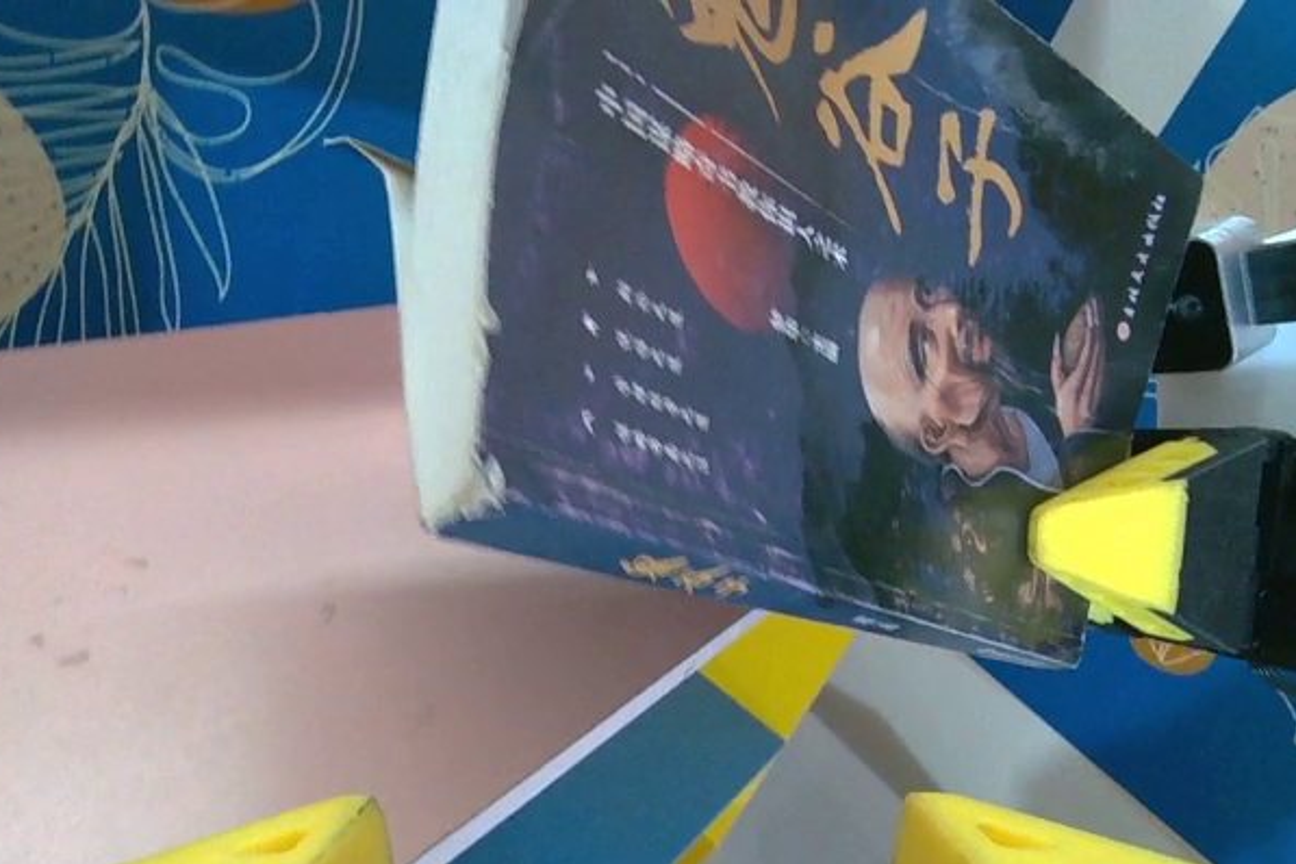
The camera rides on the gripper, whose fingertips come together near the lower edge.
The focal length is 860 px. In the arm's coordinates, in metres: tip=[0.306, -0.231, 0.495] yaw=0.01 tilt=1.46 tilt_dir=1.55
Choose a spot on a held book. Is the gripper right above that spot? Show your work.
Held book: at (802, 305)
Where the gripper would land: below the image
Offset right in the image ≈ 0.020 m
Offset up in the image ≈ 0.096 m
Image right, in the arm's axes = (cos(yaw), sin(yaw)) = (cos(0.01), sin(0.01)) = (1.000, 0.010)
Image up, in the arm's axes = (-sin(yaw), cos(yaw)) = (-0.010, 1.000)
Move = offset right × image right + offset up × image up = 0.020 × (1.000, 0.010) + 0.096 × (-0.010, 1.000) = (0.019, 0.096) m
Target = tip + move = (0.306, -0.231) + (0.019, 0.096) = (0.325, -0.135) m
Length of the move = √(0.019² + 0.096²) = 0.098 m
Lined up (within 0.02 m)? 0.098 ≥ 0.02, so no
